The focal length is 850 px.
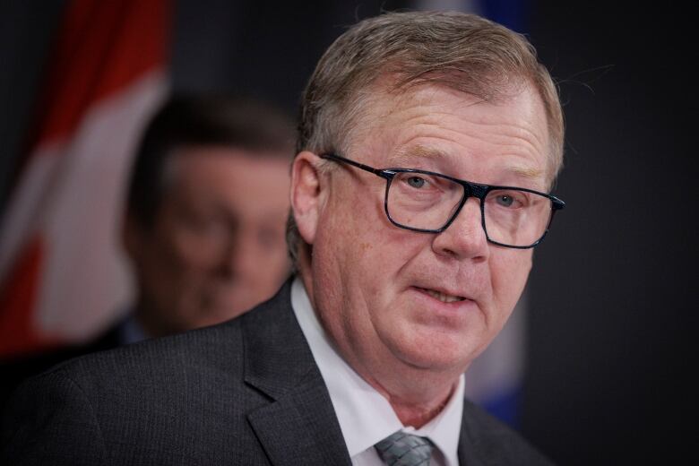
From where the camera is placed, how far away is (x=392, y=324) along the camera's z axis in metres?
2.02

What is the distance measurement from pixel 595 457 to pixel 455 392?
2.32 m

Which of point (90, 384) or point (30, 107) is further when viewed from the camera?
point (30, 107)

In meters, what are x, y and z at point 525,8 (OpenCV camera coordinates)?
(0.92, -1.18, 4.46)

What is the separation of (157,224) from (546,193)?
8.37 feet

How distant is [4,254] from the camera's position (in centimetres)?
452

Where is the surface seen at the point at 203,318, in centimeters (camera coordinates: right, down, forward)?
(-74, 43, 430)

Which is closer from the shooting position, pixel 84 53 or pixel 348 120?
pixel 348 120

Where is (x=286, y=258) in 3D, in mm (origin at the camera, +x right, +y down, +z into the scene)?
(-315, 127, 4250)

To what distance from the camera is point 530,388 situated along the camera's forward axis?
14.8 ft

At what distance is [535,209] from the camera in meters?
2.19

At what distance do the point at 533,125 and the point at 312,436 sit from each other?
3.09ft

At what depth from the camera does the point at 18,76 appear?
4.64 meters

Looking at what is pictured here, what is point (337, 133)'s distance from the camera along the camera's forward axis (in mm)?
2162

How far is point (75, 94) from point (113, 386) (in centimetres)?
309

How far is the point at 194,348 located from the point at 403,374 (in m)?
0.52

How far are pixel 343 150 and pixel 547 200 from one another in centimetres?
55

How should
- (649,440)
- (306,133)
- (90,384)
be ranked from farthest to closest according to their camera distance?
(649,440)
(306,133)
(90,384)

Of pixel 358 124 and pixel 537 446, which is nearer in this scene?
pixel 358 124

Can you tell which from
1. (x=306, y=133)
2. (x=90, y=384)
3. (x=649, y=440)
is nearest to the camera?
(x=90, y=384)

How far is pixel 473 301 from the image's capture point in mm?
2092

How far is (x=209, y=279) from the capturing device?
425 centimetres

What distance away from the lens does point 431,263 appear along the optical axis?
201 cm
